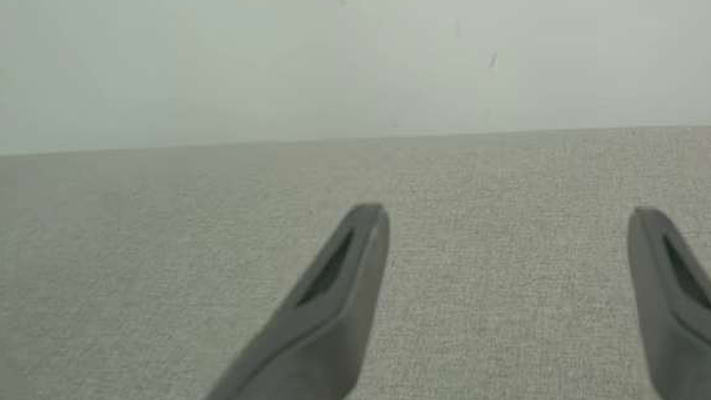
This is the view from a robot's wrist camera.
[request] Can you measure the surface at 454,190 to the surface at 156,369, in centimeters? Tell me briefly.
[reply] Around 17.4 cm.
[request] Say how far the surface at 707,130 is from the surface at 374,73. Use centimeters. Tell me briefly.
[reply] 37.3 cm
[request] What's the as-the-crow-flies distance from the surface at 30,326 to the surface at 166,375, in centimeters? Tell me briefly.
[reply] They're about 10.0 cm apart.
[request] What's the depth to the surface at 707,130, in centimeters? Tell me briefly.
[reply] Estimated at 37.7 cm.
[request] please estimate depth for the surface at 166,375
Use centimeters. Tell me briefly.
[reply] The surface at 166,375 sits about 29.3 cm away.
